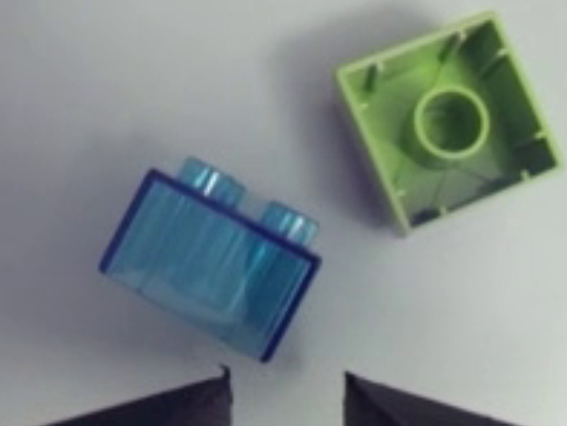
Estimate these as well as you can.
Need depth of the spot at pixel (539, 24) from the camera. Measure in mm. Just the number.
131
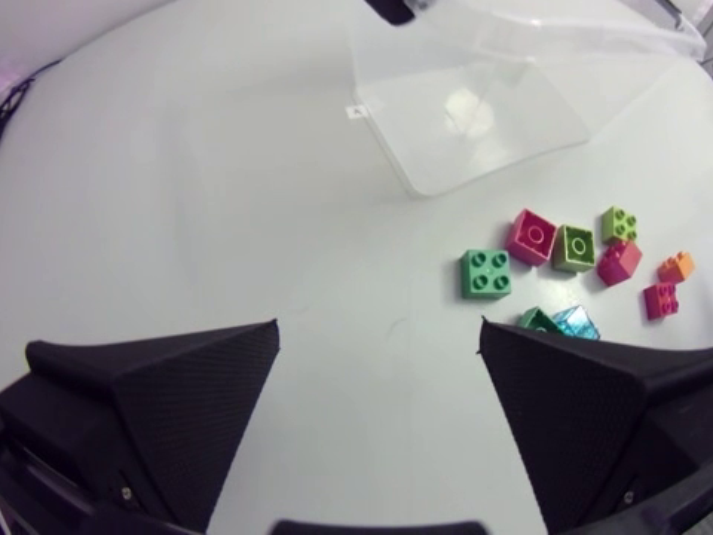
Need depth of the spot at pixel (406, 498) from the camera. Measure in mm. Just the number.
194
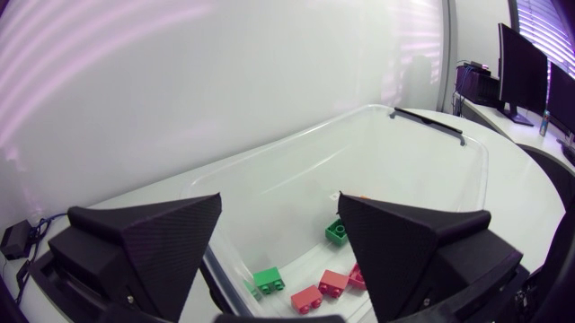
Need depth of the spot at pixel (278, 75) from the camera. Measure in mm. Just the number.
520
